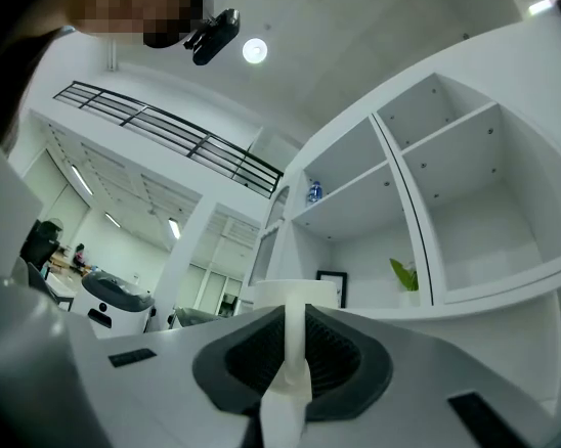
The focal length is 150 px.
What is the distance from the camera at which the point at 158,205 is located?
118.29 inches

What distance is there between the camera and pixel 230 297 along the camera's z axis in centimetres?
587.8

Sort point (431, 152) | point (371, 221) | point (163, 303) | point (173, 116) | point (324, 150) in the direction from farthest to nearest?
1. point (173, 116)
2. point (163, 303)
3. point (324, 150)
4. point (371, 221)
5. point (431, 152)

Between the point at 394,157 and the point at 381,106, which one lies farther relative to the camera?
the point at 381,106

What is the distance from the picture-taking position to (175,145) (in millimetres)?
2288

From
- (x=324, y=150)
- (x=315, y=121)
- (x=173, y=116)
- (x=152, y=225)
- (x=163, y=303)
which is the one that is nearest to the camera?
(x=324, y=150)

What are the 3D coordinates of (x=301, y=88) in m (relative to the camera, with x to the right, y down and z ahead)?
(0.378, -2.862, 2.657)

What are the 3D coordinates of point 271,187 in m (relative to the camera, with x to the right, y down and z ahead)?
(-0.164, -0.667, 2.814)

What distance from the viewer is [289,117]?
321.9 cm

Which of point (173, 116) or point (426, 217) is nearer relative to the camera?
point (426, 217)

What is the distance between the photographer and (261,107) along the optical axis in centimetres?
310.1

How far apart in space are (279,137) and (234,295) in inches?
232.19

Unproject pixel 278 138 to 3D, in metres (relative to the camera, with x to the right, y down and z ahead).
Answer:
(-0.064, -2.070, 3.507)

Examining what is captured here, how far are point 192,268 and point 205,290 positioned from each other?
3.295 ft

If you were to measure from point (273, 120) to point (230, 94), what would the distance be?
1.159m

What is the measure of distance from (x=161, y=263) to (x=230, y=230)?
4360 millimetres

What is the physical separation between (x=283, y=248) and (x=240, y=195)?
1.837 m

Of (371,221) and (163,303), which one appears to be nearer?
(371,221)

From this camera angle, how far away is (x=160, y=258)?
511.2cm

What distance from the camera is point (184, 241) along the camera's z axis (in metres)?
1.683

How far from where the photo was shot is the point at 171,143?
2.267m

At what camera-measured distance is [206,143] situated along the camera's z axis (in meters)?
2.481

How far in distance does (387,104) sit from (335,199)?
15.83 inches
